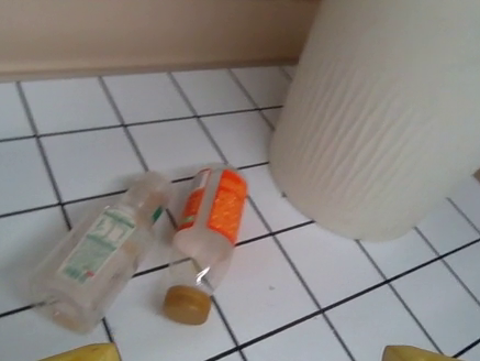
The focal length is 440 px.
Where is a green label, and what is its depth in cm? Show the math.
Location: (115, 226)
Opposite edges: (84, 236), (109, 257)
Size in pixels = sqrt((109 - 84)**2 + (257 - 236)**2) = 33 px
True size ~ 2.8 cm
Depth = focal length * true size / size in pixels = 440 * 2.8 / 33 = 37.3 cm
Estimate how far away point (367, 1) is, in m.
0.352
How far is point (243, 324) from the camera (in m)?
0.405
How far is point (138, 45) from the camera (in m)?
0.612
